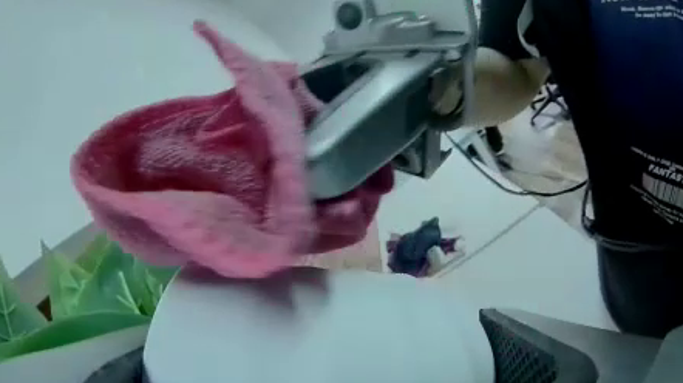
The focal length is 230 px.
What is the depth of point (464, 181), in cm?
97.1
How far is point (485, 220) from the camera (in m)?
0.735
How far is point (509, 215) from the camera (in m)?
0.669
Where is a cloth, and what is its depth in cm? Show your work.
Location: (408, 249)
Edge pixels: (388, 266), (445, 238)
Span in the image = √((445 - 388)² + (266 - 238)²) = 64 px
Real span ≈ 23.0 cm
Depth = focal length × real span / span in the image = 230 × 23.0 / 64 = 82.7 cm
